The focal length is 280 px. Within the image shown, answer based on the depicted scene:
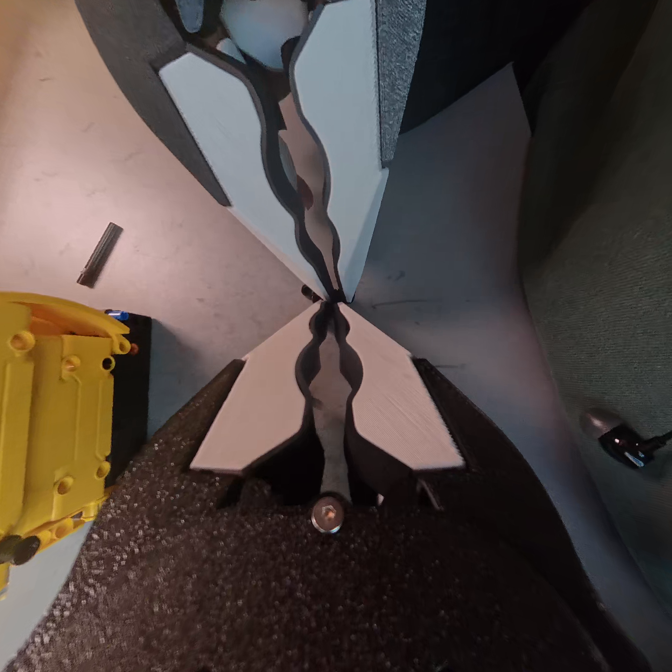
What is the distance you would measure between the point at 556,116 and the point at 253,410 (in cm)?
20.3

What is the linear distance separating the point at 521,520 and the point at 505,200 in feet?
0.53

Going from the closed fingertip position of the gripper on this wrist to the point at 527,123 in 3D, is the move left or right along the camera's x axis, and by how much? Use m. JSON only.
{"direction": "right", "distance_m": 0.108}

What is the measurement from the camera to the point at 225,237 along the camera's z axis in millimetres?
173

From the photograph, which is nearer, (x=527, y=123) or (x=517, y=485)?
(x=517, y=485)

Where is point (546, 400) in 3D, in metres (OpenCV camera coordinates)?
(0.108, 0.033, 0.144)

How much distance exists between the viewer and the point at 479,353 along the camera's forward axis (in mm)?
150

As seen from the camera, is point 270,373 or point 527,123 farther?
point 527,123

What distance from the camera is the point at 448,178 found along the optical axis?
161 millimetres

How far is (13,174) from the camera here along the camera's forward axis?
0.634 ft

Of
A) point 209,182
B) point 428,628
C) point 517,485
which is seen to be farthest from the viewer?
point 209,182

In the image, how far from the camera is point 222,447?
0.224 feet

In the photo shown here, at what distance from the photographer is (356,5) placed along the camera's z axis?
0.240ft

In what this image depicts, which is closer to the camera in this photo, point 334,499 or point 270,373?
point 334,499

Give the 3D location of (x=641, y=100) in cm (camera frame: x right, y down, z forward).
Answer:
(11.0, -8.5, 10.2)

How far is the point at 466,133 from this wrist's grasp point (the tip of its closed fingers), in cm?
12.7

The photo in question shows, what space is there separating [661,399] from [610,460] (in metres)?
0.03

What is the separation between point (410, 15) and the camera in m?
0.07

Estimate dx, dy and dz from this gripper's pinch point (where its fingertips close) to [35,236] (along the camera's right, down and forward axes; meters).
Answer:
(-0.199, -0.052, 0.034)

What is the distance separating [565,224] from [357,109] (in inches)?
4.06

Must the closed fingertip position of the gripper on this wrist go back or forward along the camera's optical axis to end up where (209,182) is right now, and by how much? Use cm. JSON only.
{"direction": "back", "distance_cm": 5.0}

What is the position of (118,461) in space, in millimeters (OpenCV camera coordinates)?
(-112, 64, 145)

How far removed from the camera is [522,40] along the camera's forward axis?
155mm

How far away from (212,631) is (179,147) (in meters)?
0.12

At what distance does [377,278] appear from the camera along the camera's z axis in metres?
0.16

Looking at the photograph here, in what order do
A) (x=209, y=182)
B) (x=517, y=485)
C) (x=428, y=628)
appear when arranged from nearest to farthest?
(x=428, y=628) → (x=517, y=485) → (x=209, y=182)

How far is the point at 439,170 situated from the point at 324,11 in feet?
0.35
